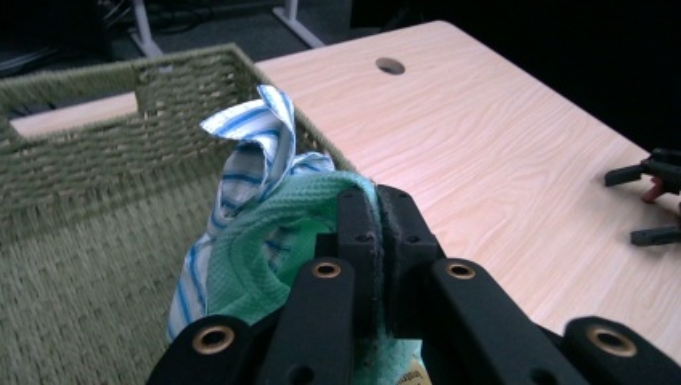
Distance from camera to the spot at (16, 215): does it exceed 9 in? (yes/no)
Yes.
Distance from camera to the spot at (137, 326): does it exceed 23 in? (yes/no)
No.
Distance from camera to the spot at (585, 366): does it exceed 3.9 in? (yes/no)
No.
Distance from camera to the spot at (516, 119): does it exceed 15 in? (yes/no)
Yes.
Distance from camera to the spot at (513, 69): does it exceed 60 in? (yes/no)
No.
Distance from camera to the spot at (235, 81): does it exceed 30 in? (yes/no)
No.
